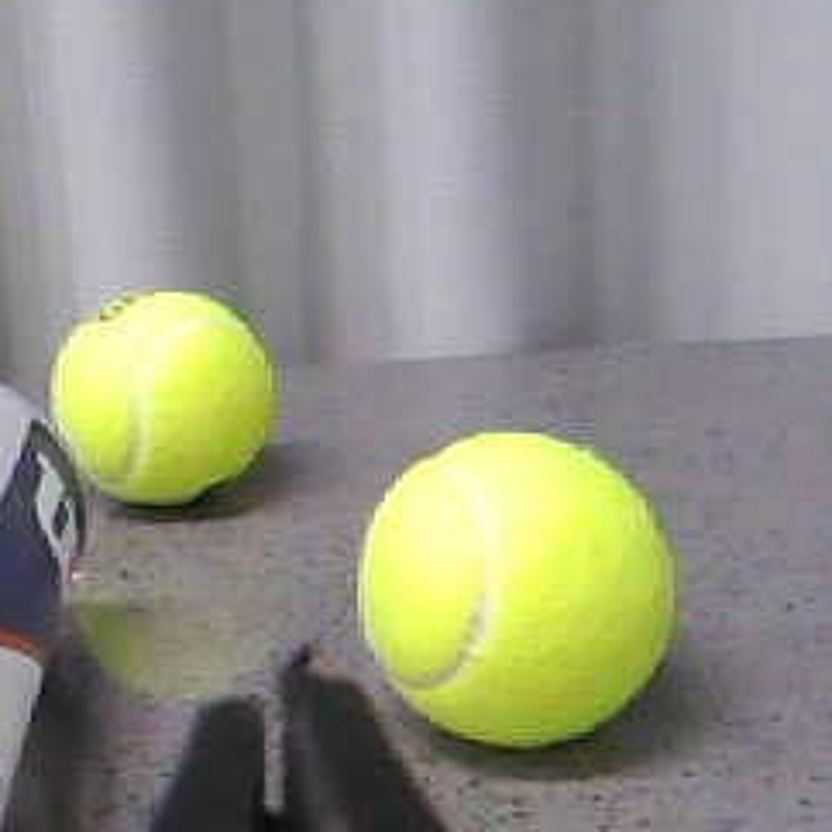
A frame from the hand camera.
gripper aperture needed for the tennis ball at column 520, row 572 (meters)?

0.065

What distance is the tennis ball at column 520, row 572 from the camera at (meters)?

0.341

